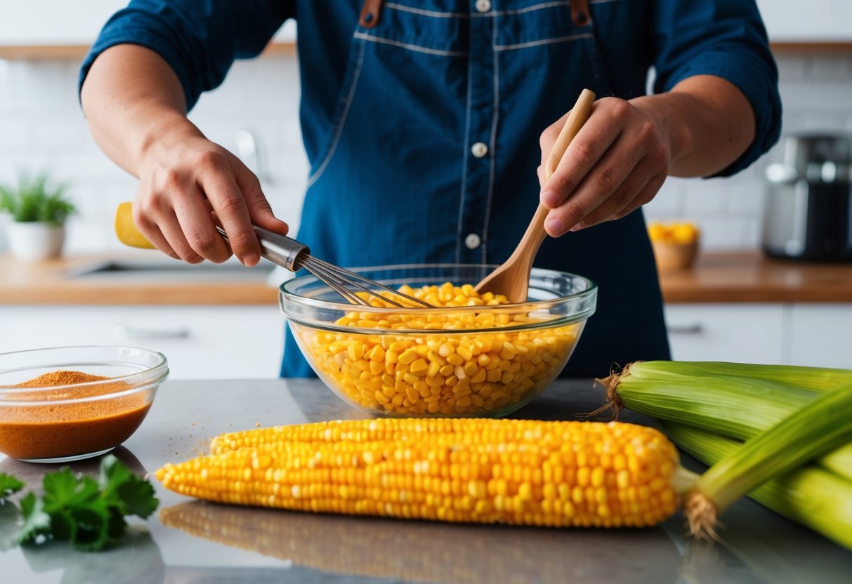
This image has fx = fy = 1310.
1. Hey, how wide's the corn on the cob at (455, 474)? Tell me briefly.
Best guess: 5.4 centimeters.
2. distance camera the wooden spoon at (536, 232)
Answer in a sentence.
I'd say 91.1 centimeters.
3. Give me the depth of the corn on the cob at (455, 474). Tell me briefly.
Approximately 71.9 centimeters.
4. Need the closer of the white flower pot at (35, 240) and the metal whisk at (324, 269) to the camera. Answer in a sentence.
The metal whisk is nearer.
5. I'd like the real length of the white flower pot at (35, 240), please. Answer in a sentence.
That's around 8.1 centimeters.
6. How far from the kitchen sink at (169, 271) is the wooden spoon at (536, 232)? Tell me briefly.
Just about 113.9 centimeters.
